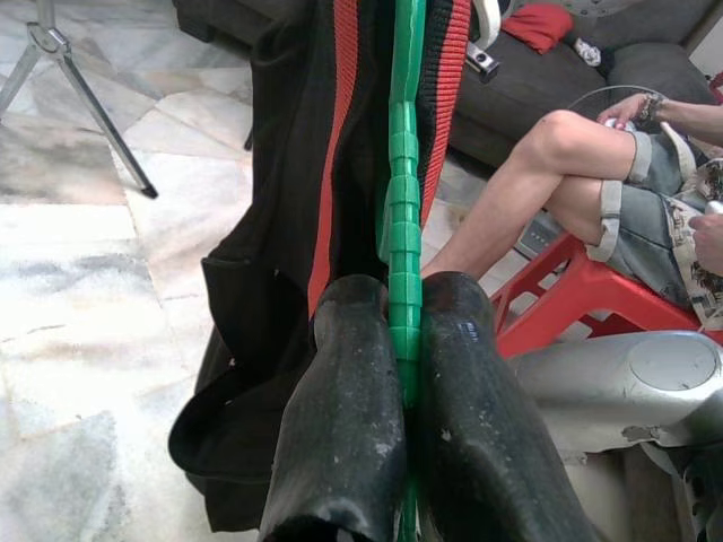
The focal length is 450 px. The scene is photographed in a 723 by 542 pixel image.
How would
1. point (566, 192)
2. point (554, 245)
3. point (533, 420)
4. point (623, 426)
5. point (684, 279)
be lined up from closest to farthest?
point (533, 420)
point (623, 426)
point (684, 279)
point (566, 192)
point (554, 245)

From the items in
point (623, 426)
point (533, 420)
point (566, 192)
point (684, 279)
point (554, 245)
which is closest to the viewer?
point (533, 420)

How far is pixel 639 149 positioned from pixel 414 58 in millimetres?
814

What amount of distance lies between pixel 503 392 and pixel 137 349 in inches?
36.92

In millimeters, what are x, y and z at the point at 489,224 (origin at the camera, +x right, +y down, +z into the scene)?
(238, -101, 869)

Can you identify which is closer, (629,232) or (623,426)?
(623,426)

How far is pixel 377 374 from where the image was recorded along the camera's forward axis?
64mm

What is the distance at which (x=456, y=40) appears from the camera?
3.82 inches

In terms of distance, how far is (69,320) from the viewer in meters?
0.861

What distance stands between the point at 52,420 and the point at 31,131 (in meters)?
0.795

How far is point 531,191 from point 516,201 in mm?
31

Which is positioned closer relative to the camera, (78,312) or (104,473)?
(104,473)

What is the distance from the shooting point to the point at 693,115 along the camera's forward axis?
0.727 metres

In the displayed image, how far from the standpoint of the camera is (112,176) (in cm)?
112.3

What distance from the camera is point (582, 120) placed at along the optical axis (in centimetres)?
75.7

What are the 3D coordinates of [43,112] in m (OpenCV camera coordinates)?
(-0.863, -0.442, 1.192)

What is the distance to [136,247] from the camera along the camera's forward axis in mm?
1014

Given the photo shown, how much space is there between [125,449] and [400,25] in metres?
0.851

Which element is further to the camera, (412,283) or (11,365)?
(11,365)

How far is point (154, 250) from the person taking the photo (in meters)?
1.026

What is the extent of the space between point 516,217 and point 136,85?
125.4cm

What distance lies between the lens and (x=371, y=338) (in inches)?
2.79

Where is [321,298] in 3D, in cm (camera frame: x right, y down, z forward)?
(-0.9, 0.4, 9.1)
